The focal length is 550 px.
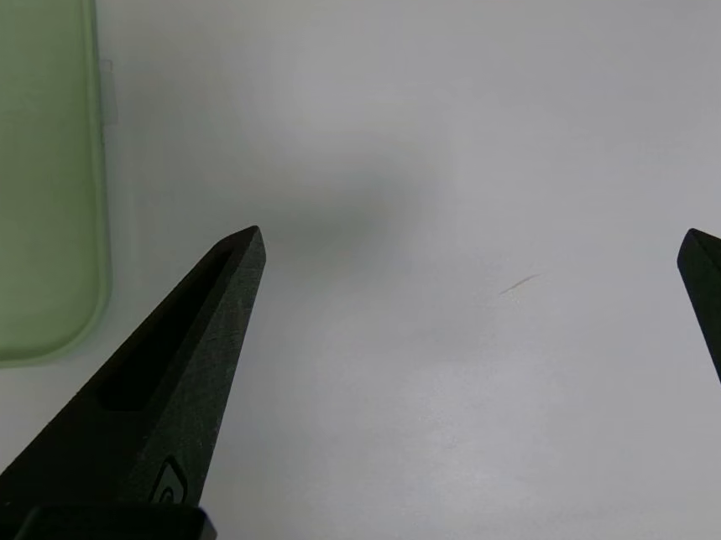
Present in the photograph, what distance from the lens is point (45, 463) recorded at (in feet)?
0.225

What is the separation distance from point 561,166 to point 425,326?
113mm

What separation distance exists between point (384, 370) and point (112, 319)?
0.432 ft

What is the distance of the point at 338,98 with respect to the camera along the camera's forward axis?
27.9 centimetres

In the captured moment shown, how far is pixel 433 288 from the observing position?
0.278 metres

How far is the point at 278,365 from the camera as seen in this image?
27.4 centimetres

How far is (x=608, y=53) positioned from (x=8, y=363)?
1.107 feet

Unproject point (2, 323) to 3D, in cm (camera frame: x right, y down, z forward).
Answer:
(-16.2, 2.4, 26.8)

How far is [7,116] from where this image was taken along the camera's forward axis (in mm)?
270

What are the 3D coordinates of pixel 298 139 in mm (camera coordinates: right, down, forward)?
(-30, -65, 277)

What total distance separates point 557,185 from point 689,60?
10.9cm

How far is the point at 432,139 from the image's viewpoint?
28.0cm

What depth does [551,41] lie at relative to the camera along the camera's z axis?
28.4cm

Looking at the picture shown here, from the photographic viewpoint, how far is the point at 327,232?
0.277 m

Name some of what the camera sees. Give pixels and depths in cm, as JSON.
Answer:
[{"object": "green tray", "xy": [7, 300], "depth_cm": 26.8}]
